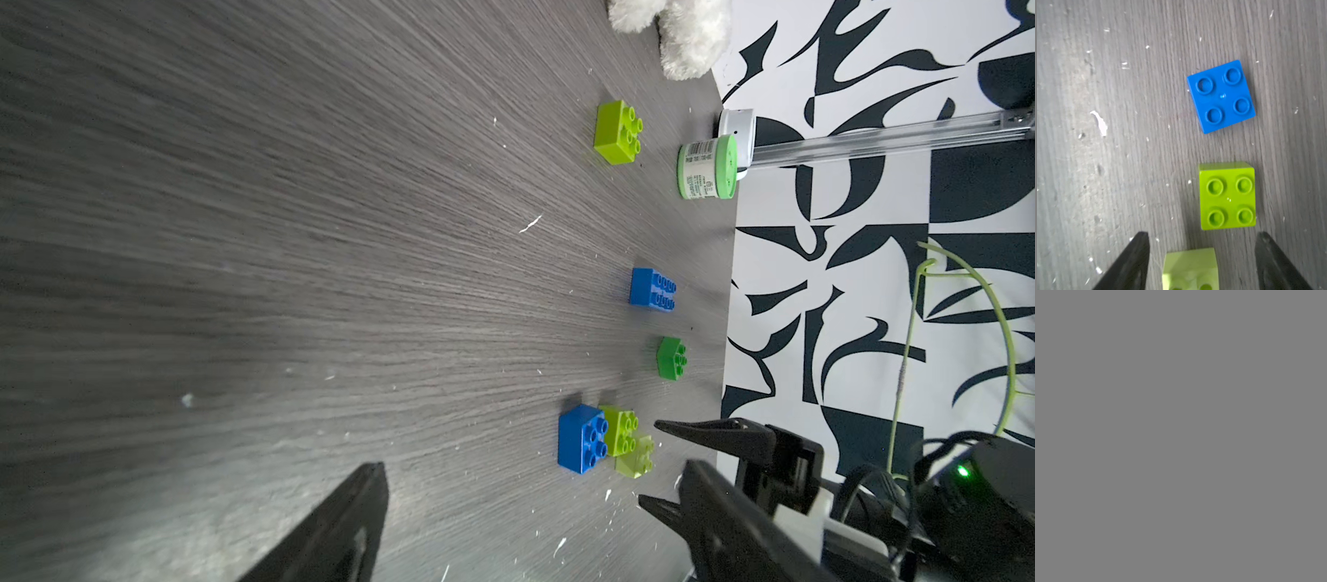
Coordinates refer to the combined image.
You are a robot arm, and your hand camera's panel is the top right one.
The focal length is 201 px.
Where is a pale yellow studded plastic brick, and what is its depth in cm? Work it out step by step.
Location: (1190, 276)
Opposite edges: (1161, 279), (1218, 275)
Size in pixels = √((1218 - 1161)² + (279 - 275)²) = 57 px
Physical size ≈ 3.1 cm
Distance from the camera = focal length · physical size / size in pixels = 201 · 3.1 / 57 = 10.9 cm
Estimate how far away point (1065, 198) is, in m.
0.125
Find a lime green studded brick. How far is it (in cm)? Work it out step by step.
Location: (1227, 195)
Opposite edges: (1199, 197), (1255, 194)
Size in pixels = √((1255 - 1199)² + (197 - 194)²) = 56 px
Physical size ≈ 3.1 cm
Distance from the camera = focal length · physical size / size in pixels = 201 · 3.1 / 56 = 11.1 cm
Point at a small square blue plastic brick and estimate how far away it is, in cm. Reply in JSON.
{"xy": [1221, 97], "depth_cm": 11.1}
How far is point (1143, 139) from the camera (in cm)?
12.7
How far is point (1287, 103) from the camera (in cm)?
13.3
